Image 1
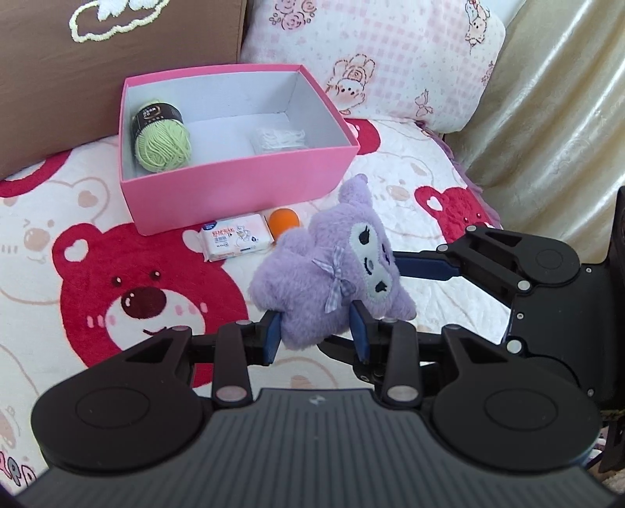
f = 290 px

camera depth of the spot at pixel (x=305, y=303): 14 cm.
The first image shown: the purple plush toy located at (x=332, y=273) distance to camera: 15 cm.
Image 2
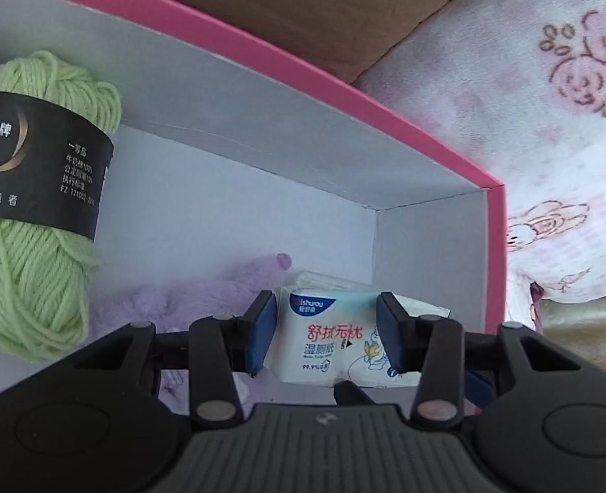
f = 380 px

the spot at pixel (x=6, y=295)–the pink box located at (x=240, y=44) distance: 12 cm.
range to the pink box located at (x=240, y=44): 11 cm.
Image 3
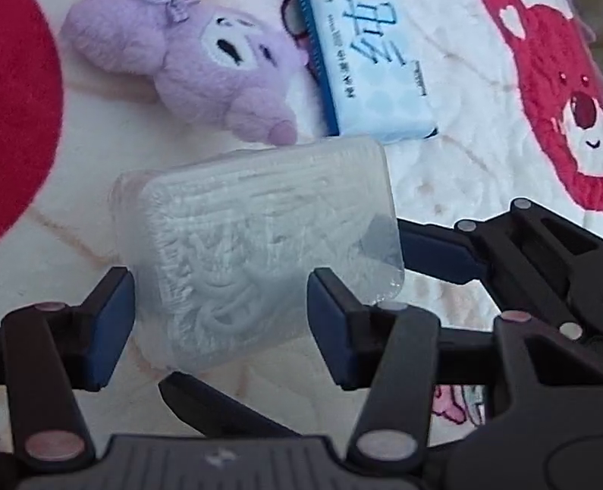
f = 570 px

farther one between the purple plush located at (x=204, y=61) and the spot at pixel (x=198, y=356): The purple plush located at (x=204, y=61).
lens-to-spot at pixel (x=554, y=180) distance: 42 cm.
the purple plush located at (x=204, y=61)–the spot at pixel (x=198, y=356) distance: 12 cm.
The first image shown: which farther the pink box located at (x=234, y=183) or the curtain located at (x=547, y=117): The curtain.
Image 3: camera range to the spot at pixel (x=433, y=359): 9 cm.
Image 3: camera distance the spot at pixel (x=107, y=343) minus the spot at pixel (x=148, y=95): -12 cm.
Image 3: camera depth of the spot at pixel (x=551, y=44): 47 cm.
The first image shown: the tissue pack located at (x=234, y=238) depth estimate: 34 cm.
